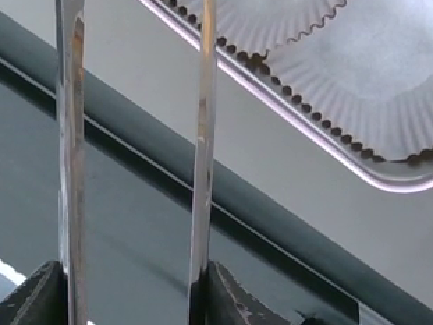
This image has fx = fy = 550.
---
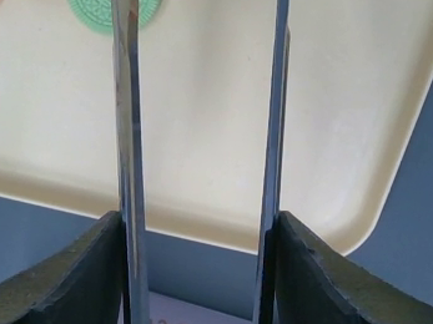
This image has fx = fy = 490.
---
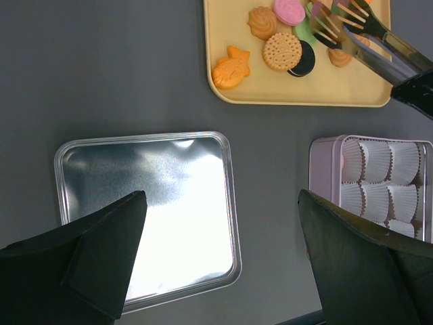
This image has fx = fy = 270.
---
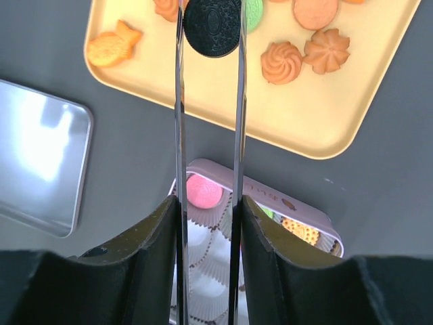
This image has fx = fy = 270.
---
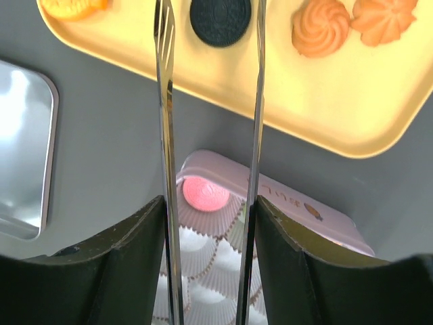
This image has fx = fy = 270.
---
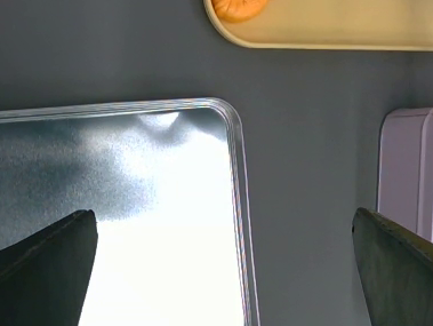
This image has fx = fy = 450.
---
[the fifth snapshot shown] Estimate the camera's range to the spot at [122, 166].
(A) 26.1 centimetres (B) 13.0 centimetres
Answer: A
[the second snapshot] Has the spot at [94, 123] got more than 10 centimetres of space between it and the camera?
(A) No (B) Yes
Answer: B
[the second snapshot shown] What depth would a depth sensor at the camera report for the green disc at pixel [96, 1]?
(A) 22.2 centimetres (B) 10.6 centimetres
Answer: A
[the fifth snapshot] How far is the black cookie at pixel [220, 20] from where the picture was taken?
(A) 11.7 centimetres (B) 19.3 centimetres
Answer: B
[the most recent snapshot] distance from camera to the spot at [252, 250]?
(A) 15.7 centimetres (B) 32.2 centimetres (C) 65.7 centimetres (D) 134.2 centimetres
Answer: B
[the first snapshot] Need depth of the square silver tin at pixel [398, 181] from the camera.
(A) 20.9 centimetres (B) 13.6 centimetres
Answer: A
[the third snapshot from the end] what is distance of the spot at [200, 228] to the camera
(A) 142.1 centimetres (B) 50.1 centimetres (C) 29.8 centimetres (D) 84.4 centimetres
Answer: C
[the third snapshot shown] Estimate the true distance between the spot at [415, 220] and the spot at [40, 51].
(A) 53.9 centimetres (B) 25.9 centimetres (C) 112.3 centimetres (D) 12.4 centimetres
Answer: A
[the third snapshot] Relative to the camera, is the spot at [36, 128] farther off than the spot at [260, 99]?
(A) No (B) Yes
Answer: A
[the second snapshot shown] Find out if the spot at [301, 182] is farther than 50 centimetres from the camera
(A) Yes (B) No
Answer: B
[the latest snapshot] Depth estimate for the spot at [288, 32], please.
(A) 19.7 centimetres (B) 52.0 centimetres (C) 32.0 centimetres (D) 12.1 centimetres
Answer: C
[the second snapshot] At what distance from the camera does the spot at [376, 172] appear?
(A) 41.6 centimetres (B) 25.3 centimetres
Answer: B
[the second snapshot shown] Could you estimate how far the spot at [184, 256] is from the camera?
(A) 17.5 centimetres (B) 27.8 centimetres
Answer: B
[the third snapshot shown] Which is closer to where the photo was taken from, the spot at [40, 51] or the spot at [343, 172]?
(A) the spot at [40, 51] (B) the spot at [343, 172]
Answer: A
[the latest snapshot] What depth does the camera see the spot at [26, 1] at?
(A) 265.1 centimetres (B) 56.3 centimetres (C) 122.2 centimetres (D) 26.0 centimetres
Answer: D
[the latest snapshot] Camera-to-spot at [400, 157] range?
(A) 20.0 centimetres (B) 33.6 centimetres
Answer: B
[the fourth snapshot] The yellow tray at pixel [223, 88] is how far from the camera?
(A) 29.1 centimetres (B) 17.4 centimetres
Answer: A
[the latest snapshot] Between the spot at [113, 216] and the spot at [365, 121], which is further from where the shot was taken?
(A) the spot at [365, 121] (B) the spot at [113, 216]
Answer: A
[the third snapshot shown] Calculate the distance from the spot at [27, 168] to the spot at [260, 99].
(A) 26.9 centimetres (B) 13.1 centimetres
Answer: A
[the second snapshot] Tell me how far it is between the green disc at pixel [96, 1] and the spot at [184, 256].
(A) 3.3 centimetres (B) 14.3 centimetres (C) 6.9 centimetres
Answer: B
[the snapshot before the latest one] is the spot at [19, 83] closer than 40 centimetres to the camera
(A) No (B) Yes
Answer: B
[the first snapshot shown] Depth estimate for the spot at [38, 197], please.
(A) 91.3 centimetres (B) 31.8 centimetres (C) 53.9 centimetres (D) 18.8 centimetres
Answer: B
